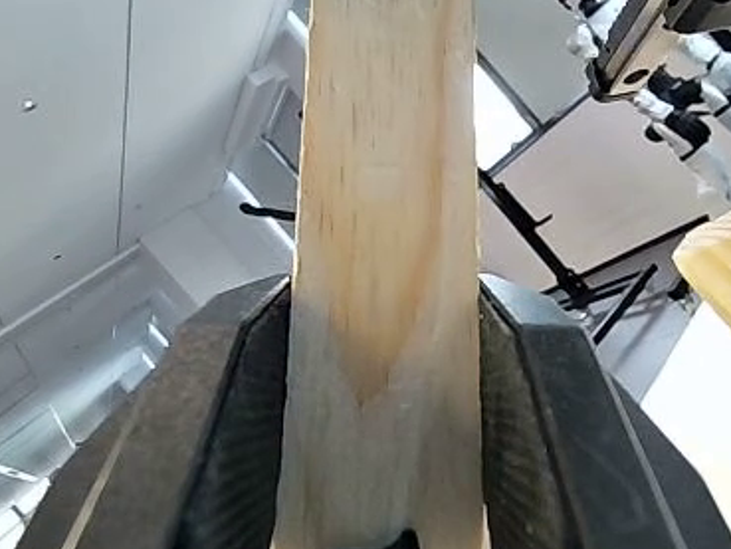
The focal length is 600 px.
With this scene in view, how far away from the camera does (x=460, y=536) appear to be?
3.23 inches

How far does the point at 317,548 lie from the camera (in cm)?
8.4

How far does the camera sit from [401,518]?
0.275ft

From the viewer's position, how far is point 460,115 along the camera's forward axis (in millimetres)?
99

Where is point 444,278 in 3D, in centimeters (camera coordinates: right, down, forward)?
(1.2, 0.1, 9.3)

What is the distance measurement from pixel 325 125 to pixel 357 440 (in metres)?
0.05

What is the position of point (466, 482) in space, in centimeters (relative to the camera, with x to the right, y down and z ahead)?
(1.4, 2.9, 8.4)

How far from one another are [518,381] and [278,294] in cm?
3.8

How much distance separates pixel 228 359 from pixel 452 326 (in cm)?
3.5

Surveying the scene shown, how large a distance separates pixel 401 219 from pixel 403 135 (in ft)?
0.05

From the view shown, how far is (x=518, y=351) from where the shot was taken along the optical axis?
0.07 metres

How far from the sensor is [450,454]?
0.281 feet

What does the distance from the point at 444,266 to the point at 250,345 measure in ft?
0.11

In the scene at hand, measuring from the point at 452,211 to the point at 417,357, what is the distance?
0.02 m

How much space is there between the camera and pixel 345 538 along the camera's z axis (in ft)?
0.27

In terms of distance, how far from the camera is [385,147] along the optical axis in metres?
0.10

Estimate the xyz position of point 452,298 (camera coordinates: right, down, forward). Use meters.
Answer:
(0.013, 0.004, 0.092)

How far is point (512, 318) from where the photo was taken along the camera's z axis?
7.8 cm
